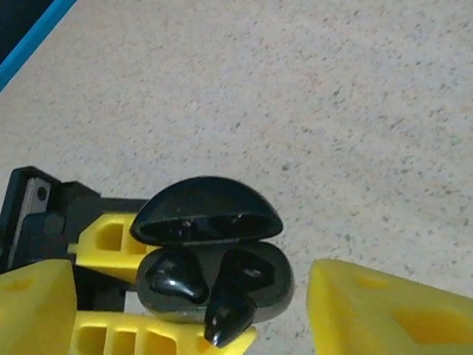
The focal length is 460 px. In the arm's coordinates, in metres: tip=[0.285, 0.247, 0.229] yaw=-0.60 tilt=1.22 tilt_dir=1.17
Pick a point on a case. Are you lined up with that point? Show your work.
Case: at (270, 277)
Where the gripper would land if it went straight down: below the image
Offset right in the image ≈ 0.000 m
Offset up in the image ≈ 0.016 m
Image right, in the arm's axes = (cos(yaw), sin(yaw)) = (cos(-0.60), sin(-0.60)) = (0.825, -0.565)
Image up, in the arm's axes = (-sin(yaw), cos(yaw)) = (0.565, 0.825)
Move = offset right × image right + offset up × image up = 0.000 × (0.825, -0.565) + 0.016 × (0.565, 0.825) = (0.009, 0.013) m
New position = tip + move = (0.285, 0.247) + (0.009, 0.013) = (0.294, 0.260) m
Length of the move = √(0.009² + 0.013²) = 0.016 m
Lined up (within 0.02 m)? 0.016 < 0.02, so yes
